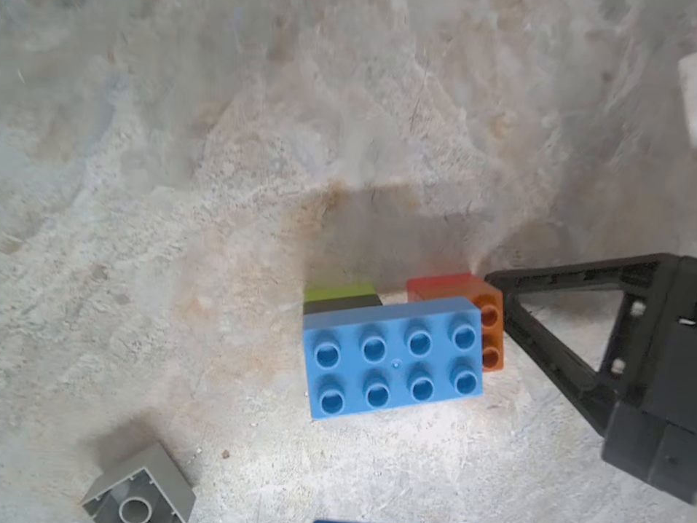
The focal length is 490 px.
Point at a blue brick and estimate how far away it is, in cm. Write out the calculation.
Position in the image: (372, 368)
Edges: (306, 367), (481, 345)
Size in the image = sqrt((481 - 306)**2 + (367 - 345)**2) = 176 px
Actual size ~ 6.1 cm
Distance from the camera = focal length * actual size / size in the image = 490 * 6.1 / 176 = 17.0 cm
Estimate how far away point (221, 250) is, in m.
0.208
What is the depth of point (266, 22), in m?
0.194
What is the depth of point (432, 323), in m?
0.171
